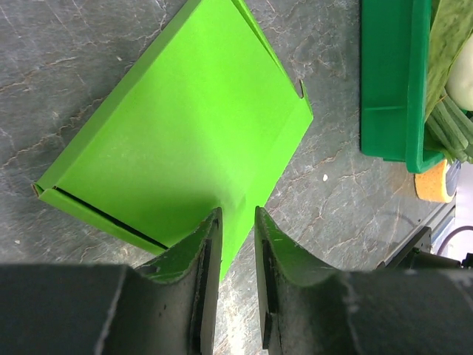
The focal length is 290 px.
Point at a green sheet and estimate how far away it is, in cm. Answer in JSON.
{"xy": [199, 129], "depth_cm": 13.9}
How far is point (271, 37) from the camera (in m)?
0.205
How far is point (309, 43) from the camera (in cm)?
23.4
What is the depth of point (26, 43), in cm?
11.4
